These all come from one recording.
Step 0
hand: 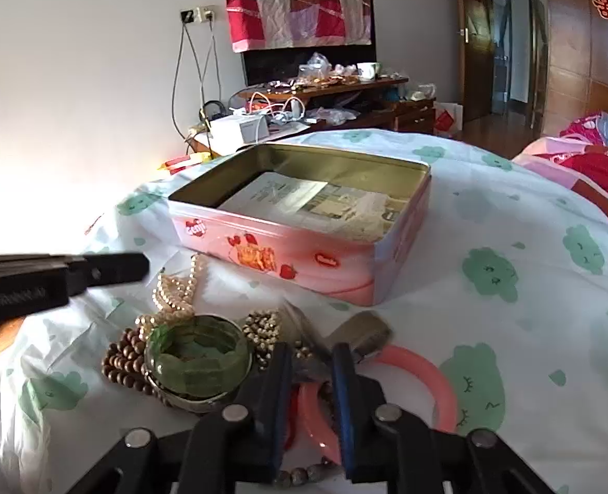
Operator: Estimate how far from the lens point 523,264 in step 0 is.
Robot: Looks like 21.0 cm.
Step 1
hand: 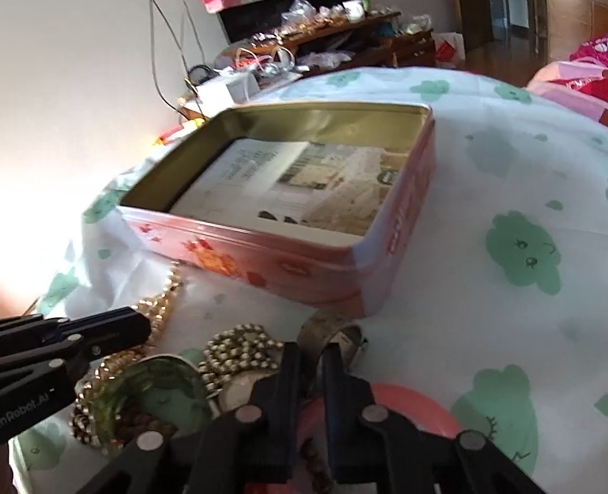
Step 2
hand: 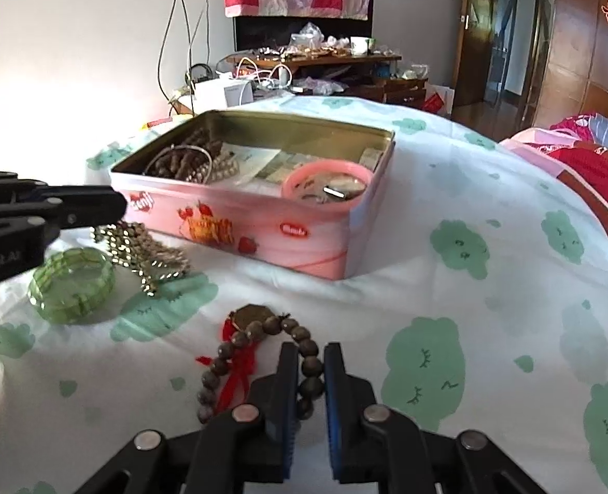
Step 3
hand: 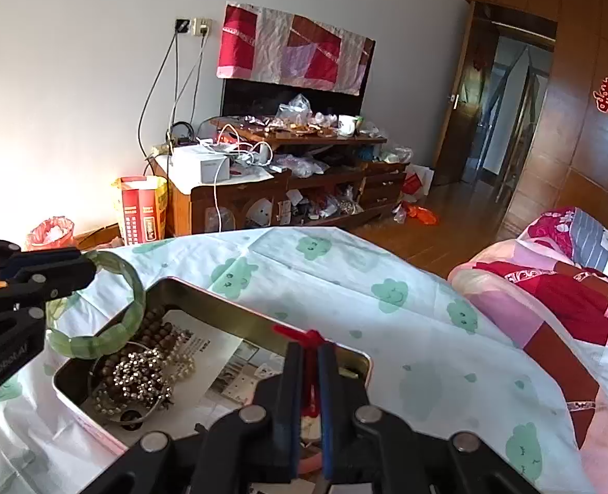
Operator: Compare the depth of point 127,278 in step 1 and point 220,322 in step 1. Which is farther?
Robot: point 127,278 in step 1
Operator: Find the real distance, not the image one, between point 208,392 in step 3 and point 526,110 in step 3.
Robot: Best guess: 473.3 cm.
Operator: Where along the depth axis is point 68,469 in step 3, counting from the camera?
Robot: Maybe 13.3 cm.
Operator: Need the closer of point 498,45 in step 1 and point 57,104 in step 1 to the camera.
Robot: Point 57,104 in step 1 is closest.
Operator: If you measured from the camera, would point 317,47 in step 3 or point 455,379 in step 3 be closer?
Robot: Point 455,379 in step 3 is nearer.
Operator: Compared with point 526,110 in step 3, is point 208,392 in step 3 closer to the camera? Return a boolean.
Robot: true
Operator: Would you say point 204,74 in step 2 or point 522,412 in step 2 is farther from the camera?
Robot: That would be point 204,74 in step 2.
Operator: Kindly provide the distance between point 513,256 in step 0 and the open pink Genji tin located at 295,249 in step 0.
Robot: About 17.7 cm.
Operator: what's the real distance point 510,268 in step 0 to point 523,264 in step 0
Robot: Estimated: 1.6 cm.
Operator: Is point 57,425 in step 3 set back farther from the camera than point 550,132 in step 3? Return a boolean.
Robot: false
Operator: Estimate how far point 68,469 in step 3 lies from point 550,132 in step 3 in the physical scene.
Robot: It's about 320.9 cm.
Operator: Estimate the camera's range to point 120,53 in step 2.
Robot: 104.3 cm, roughly.
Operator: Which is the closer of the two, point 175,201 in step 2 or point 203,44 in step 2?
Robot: Point 175,201 in step 2 is nearer.
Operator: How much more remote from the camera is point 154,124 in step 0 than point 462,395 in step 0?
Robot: It's 117.4 cm deeper.
